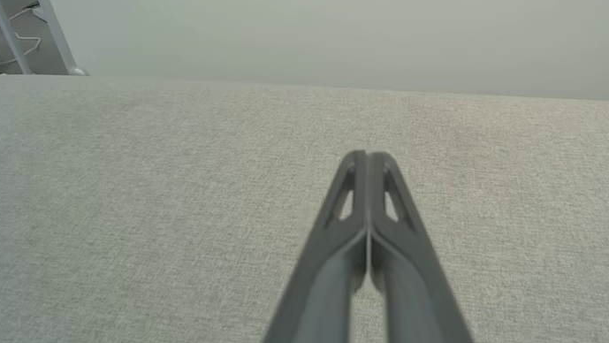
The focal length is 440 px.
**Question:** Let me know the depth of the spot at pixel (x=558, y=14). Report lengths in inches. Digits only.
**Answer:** 18.6

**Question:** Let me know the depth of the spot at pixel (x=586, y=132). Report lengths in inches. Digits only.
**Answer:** 13.4

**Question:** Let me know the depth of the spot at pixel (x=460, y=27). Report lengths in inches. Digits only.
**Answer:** 20.0

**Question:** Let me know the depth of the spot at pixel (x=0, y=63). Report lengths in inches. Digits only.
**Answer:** 56.4

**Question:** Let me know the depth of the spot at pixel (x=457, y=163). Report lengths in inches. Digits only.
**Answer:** 12.5

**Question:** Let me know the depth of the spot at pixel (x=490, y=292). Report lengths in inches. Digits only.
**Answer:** 9.2

